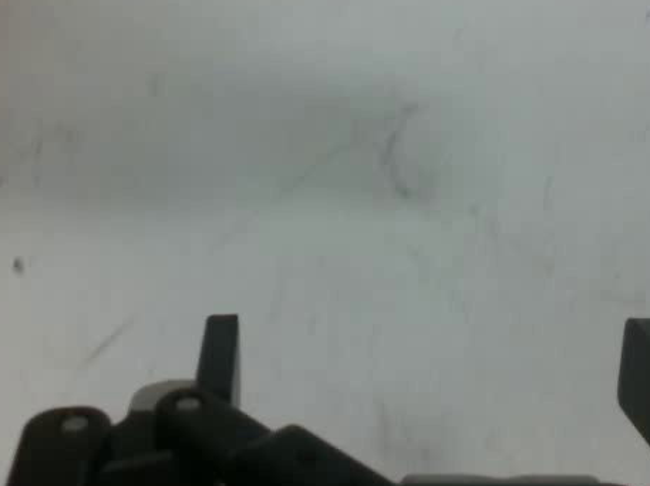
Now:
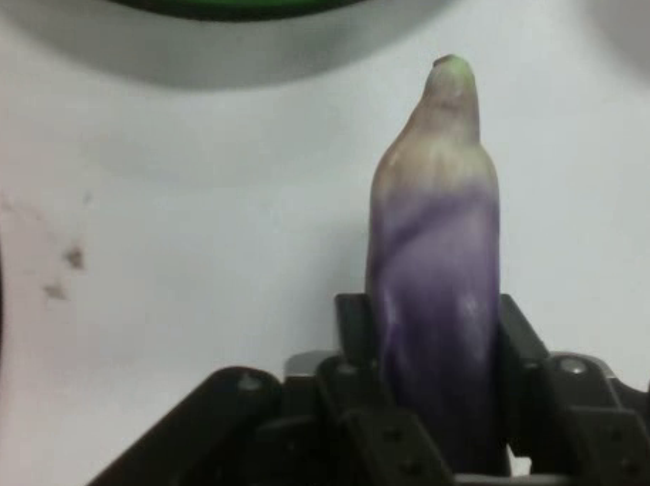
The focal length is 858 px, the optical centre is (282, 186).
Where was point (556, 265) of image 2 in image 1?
out of view
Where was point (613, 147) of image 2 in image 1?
out of view
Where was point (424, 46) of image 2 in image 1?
out of view
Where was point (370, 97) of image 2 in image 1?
out of view
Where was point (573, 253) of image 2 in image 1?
out of view
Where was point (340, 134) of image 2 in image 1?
out of view
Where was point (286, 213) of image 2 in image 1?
out of view
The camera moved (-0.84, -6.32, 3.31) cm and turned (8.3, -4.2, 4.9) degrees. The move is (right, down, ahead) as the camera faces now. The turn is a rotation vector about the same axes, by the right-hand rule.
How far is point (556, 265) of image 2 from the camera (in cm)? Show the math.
In image 1: out of view, so can't triangulate
Estimated depth: about 24.1 cm
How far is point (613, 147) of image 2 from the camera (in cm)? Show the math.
In image 1: out of view, so can't triangulate
Estimated depth: about 24.6 cm
